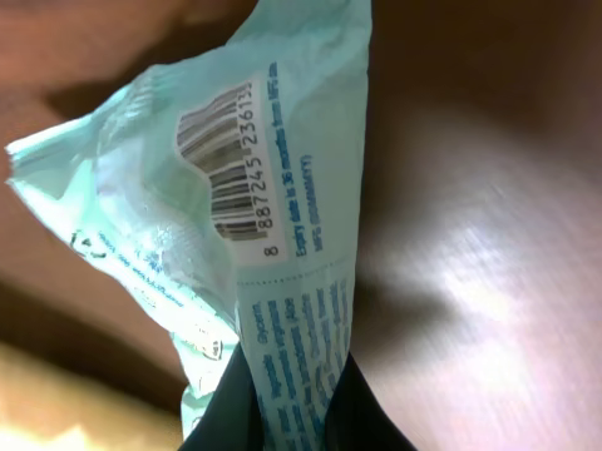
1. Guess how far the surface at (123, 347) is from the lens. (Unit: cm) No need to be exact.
Approx. 13 cm.
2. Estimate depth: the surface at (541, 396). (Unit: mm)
Approx. 106 mm.
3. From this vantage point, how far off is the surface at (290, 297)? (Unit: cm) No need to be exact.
Approx. 6 cm.
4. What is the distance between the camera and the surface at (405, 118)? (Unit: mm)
Approx. 80 mm.
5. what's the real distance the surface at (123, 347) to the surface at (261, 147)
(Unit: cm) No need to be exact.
Approx. 10 cm.
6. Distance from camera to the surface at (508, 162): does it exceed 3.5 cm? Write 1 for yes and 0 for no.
1
